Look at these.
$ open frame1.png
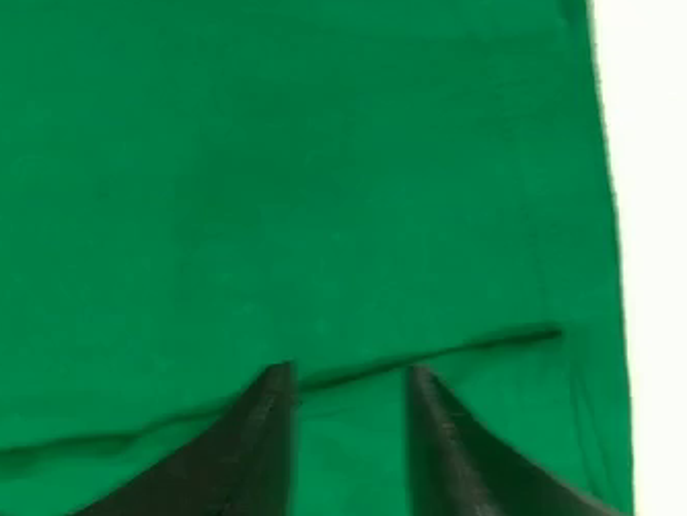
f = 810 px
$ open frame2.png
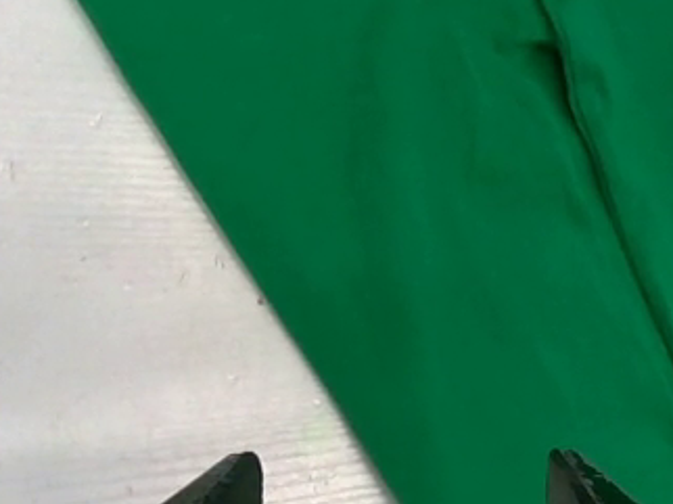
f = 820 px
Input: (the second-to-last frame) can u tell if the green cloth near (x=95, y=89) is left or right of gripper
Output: left
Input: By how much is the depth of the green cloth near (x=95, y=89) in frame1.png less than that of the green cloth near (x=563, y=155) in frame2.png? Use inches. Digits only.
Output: 3.9
